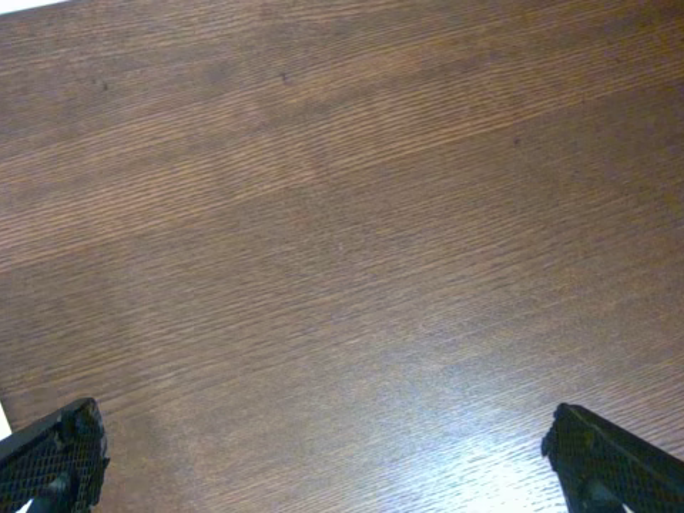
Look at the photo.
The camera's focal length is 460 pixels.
the surface at 640,126 z-depth	34.8 cm.
the surface at 429,252 z-depth	31.3 cm.
the surface at 143,331 z-depth	27.7 cm.
